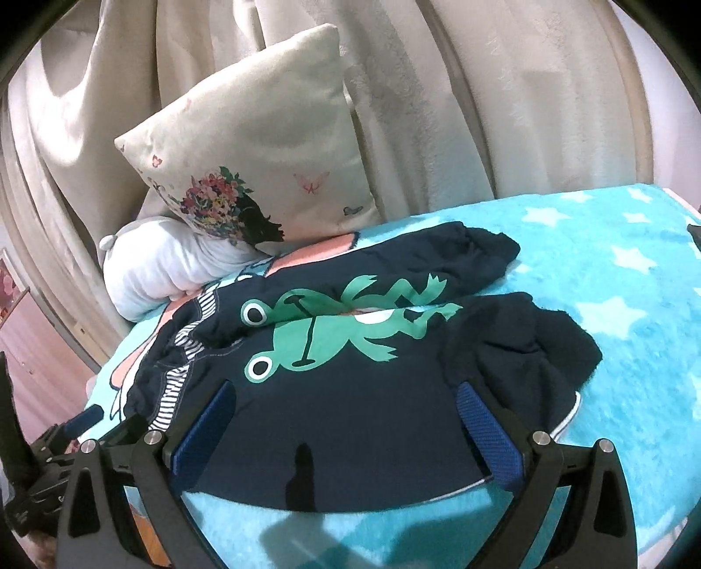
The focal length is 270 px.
- Can you tell how far the point at (346, 491) is from the camera? Give it in m. No need to be exact.
- It's roughly 0.12 m from the lens.
- Can you tell how far the point at (447, 346) is from the camera? Give it in m. No need to be exact.
- It's roughly 0.17 m from the lens.
- Can you tell how far the point at (357, 282) is from the camera? Give it in m. No need to be exact.
- It's roughly 0.23 m from the lens.
- Can you tell how far the point at (138, 243) is from the camera? Give it in m. No need to be exact.
- It's roughly 0.38 m from the lens.
- Can you tell how far the point at (247, 520) is from the camera? Give it in m. No need to be exact.
- It's roughly 0.12 m from the lens.
- Can you tell how far the point at (486, 163) is from the camera? Give it in m. No need to be exact.
- It's roughly 0.30 m from the lens.
- Work out how far the point at (541, 273) is from the camera's viewpoint. Give it in m. No need to be exact.
- About 0.19 m from the camera.
